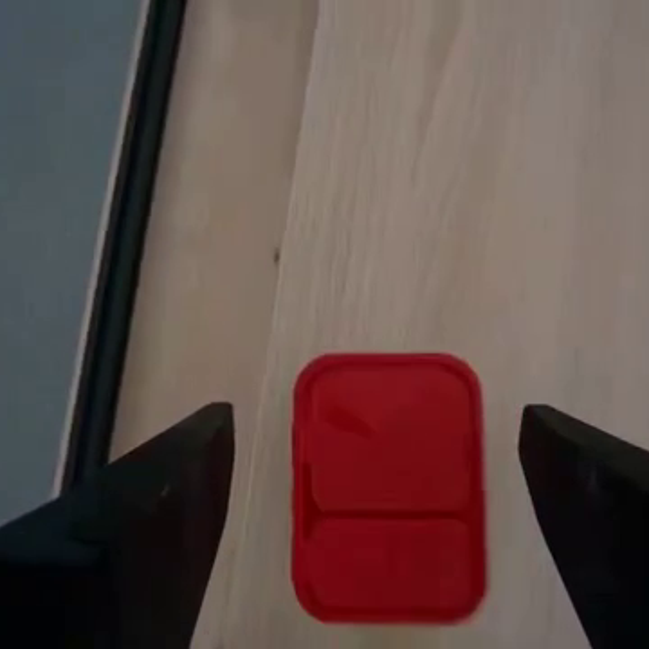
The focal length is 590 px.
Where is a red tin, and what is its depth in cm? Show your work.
Pixel: (392, 485)
Endpoints: (294, 488), (482, 488)
Size in the image = 482 − 294 = 188 px
True size ≈ 4.5 cm
Depth = focal length × true size ÷ size in the image = 590 × 4.5 ÷ 188 = 14.1 cm
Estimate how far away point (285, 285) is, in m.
0.228
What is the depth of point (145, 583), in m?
0.067
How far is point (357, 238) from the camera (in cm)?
22.8
